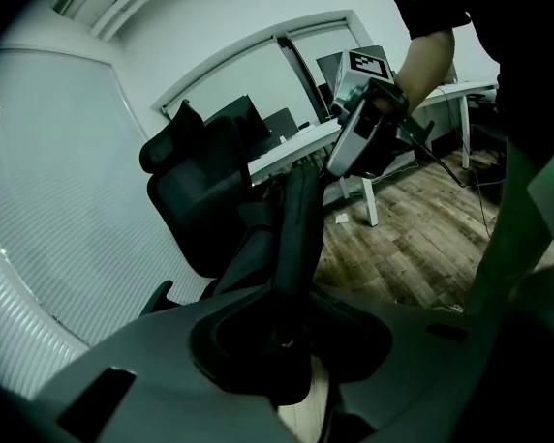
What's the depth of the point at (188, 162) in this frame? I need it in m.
0.503
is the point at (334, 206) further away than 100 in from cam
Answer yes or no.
No
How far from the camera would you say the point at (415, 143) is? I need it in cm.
13.4
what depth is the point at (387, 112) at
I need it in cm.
13.0
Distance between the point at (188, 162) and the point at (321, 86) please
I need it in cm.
159.1
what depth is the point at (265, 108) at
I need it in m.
1.291
